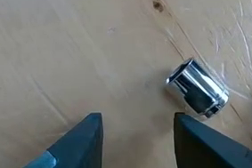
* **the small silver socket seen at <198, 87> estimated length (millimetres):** 24
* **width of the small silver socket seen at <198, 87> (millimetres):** 15
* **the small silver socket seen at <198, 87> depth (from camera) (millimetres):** 114
